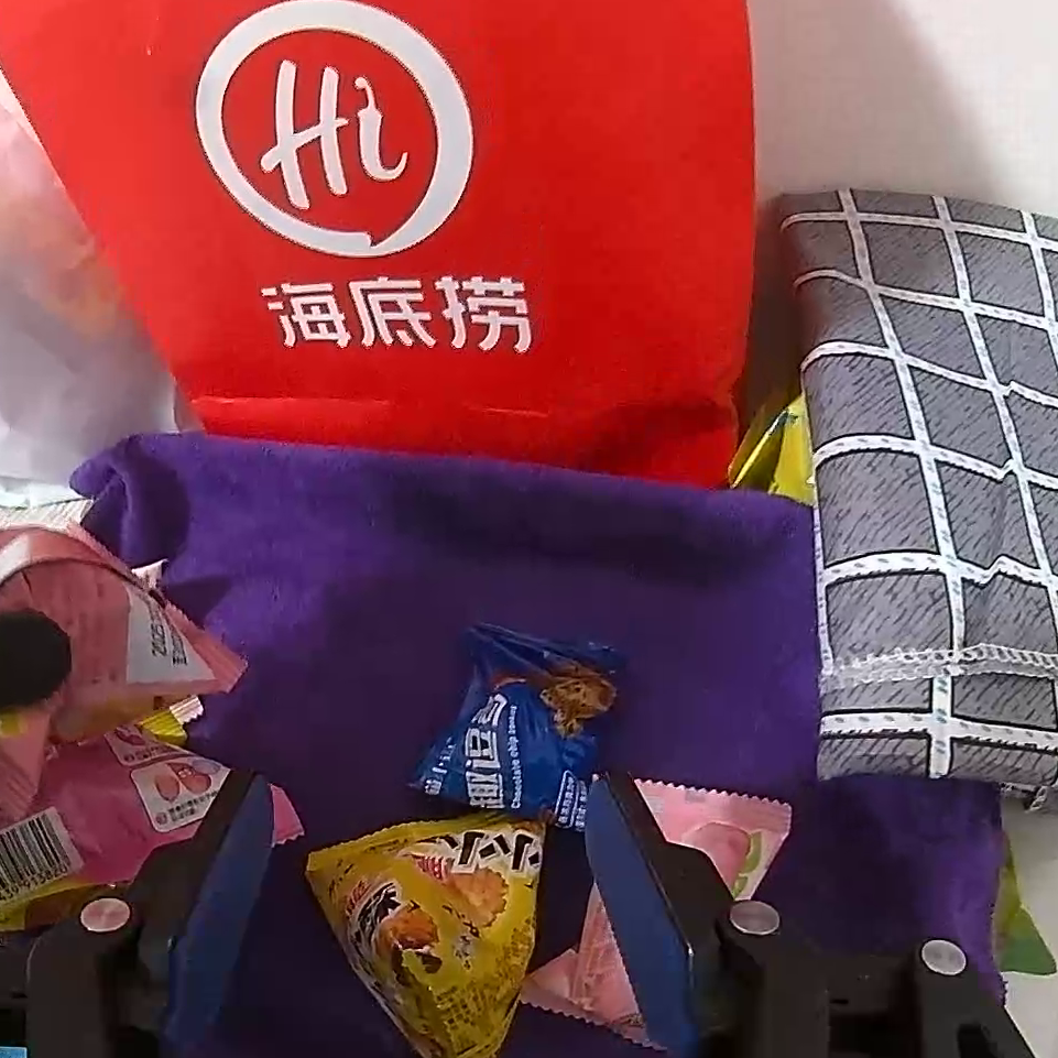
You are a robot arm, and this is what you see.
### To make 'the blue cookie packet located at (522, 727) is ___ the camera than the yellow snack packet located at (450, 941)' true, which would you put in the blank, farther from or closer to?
farther from

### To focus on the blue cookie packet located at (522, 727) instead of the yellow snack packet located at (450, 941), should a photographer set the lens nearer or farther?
farther

